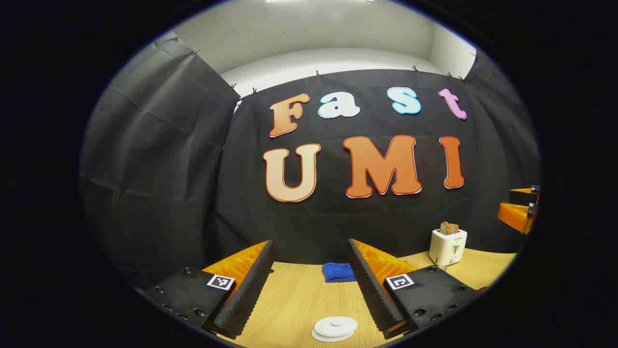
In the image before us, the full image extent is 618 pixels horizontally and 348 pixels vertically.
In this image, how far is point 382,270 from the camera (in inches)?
3.04

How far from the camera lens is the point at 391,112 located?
0.719 meters

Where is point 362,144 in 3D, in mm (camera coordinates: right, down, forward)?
(268, -174, 727)

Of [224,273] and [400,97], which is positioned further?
[400,97]

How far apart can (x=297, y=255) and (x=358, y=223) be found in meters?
0.361

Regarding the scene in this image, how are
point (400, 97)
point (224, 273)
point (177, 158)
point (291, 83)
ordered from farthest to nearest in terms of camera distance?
point (291, 83)
point (400, 97)
point (177, 158)
point (224, 273)

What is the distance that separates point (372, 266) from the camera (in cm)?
8.7

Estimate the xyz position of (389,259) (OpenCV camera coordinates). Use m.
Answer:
(0.063, 0.073, 0.091)

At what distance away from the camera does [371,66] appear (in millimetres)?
873

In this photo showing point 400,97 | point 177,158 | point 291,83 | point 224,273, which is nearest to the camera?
point 224,273

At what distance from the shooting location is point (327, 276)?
506 millimetres

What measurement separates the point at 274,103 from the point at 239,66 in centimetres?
119.1

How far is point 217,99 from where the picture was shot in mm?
849

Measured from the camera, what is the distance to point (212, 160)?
815 millimetres

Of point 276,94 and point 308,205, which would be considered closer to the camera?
point 308,205

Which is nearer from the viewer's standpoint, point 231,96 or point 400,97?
point 400,97

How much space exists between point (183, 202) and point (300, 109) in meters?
0.890

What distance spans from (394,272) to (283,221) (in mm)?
725

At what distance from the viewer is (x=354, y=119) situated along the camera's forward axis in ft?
2.536

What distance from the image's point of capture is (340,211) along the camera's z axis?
690mm

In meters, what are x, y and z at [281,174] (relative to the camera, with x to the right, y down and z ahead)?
(-0.146, -0.007, 0.809)

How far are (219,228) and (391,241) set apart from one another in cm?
97.1

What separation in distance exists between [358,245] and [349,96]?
37.56 inches
